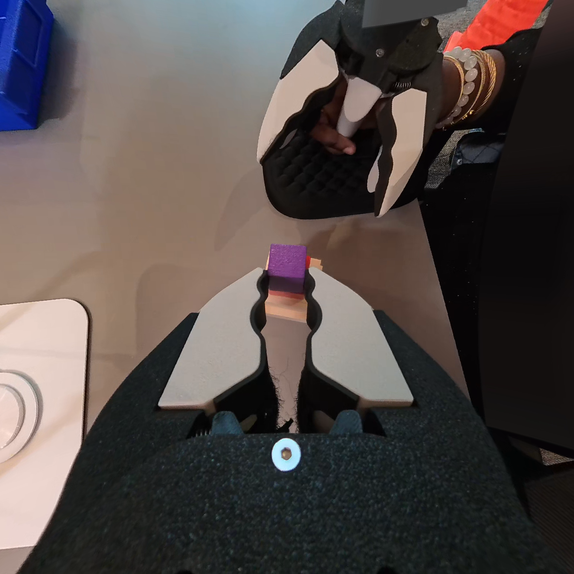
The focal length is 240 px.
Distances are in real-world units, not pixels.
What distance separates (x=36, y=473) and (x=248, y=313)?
0.313m

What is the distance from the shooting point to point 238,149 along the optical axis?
29.6cm

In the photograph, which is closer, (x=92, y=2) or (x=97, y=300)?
(x=97, y=300)

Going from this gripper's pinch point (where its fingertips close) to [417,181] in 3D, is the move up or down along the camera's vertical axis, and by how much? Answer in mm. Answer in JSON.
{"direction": "up", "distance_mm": 107}

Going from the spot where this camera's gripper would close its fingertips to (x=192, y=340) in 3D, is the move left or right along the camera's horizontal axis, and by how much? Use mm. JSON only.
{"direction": "left", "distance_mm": 32}

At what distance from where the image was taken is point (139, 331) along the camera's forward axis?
0.258 m

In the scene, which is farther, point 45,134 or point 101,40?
point 101,40

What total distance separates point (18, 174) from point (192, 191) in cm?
21.9

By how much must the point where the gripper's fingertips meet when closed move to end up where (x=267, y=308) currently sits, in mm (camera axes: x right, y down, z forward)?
(-17, 26, 59)

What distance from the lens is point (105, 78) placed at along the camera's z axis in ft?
1.048

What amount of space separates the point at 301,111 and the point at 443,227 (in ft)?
0.731

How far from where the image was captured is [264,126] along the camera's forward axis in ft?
0.550

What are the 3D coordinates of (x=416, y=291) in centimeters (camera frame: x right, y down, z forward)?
(14.0, 0.5, 25.9)

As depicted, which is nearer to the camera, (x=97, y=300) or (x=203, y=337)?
(x=203, y=337)

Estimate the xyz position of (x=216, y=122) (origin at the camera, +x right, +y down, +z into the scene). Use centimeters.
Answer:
(-8.8, -20.7, 30.3)

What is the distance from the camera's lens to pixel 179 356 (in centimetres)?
7.7

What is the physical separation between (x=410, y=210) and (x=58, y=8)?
564 mm

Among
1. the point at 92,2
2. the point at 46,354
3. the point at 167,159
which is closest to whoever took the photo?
the point at 46,354

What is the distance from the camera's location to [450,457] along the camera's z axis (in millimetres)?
52

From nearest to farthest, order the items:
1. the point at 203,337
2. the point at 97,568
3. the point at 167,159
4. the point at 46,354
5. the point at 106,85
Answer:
the point at 97,568, the point at 203,337, the point at 46,354, the point at 167,159, the point at 106,85

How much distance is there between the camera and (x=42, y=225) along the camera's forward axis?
0.283m

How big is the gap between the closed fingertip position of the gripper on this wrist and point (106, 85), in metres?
0.391

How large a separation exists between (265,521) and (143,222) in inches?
12.30

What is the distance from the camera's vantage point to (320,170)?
0.268 m

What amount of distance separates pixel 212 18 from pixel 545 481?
27.42 inches

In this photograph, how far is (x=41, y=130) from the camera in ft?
1.006

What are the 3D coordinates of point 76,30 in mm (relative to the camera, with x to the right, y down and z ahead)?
(-293, -357, 335)
